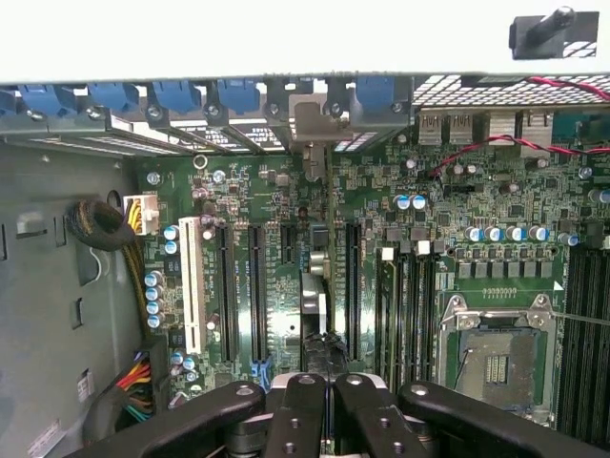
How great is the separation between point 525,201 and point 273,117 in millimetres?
187

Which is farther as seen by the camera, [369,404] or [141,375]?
[141,375]

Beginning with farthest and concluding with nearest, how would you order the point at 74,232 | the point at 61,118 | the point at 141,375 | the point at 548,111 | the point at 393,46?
the point at 141,375, the point at 548,111, the point at 74,232, the point at 61,118, the point at 393,46

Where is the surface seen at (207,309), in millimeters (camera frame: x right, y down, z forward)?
(-63, 50, 245)

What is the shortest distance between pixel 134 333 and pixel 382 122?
0.677ft

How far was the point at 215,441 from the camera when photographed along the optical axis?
92 millimetres

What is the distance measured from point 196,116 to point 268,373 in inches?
7.02

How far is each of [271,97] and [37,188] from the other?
4.44 inches

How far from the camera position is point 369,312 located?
0.799ft

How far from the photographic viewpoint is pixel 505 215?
0.236 meters

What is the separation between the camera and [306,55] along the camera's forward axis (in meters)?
0.083

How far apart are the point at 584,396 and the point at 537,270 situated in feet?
0.310

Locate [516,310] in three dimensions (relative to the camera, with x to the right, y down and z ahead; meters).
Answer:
(0.136, 0.050, 0.239)

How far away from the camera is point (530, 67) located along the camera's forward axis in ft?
0.276

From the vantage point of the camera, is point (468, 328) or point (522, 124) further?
point (468, 328)

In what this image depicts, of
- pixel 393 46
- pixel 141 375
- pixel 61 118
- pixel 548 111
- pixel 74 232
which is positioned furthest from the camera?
pixel 141 375

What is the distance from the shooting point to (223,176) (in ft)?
0.769

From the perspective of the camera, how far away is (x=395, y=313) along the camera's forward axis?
243mm

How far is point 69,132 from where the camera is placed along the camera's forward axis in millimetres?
128

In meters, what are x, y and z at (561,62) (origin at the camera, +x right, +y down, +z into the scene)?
(0.058, -0.039, 0.084)

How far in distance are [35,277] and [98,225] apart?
0.153ft

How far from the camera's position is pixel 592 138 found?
22.7 cm

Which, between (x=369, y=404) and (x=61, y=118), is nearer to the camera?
(x=369, y=404)
